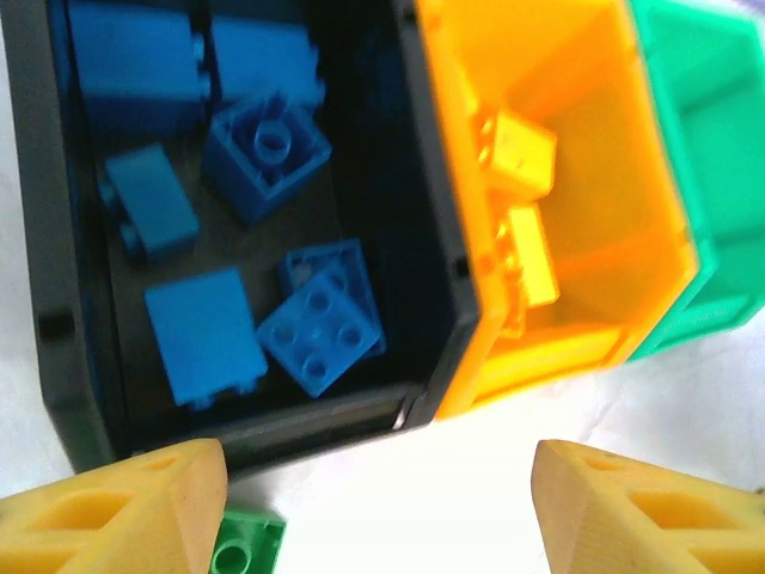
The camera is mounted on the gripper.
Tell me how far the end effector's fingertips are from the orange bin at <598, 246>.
About 193 millimetres
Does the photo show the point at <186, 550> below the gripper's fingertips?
Yes
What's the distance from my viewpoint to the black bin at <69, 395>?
About 103 millimetres
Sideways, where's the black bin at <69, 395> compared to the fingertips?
69 millimetres left
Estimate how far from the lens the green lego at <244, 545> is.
About 165 millimetres
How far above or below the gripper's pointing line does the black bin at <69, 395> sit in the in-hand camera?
6 millimetres up
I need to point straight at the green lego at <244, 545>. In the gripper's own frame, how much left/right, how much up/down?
47 millimetres left / 82 millimetres down
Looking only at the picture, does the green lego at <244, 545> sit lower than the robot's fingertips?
Yes
